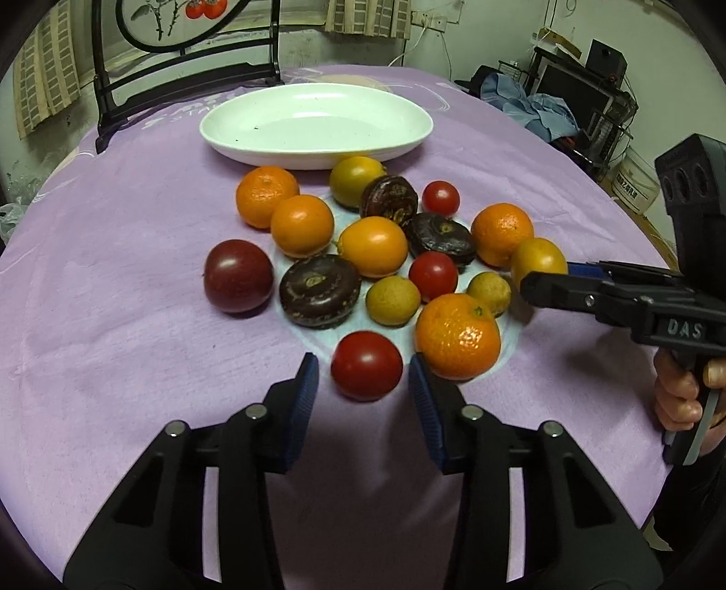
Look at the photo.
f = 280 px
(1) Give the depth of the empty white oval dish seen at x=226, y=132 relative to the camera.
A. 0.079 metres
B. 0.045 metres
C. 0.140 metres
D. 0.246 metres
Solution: D
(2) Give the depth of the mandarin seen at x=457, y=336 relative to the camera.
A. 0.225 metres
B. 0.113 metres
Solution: B
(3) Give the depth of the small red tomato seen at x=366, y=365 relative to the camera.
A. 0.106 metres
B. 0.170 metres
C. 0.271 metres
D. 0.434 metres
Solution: A
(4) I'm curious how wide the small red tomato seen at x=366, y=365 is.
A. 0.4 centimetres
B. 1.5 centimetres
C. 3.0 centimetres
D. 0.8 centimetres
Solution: C
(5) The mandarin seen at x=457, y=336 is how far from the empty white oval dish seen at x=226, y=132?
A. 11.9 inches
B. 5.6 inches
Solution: A
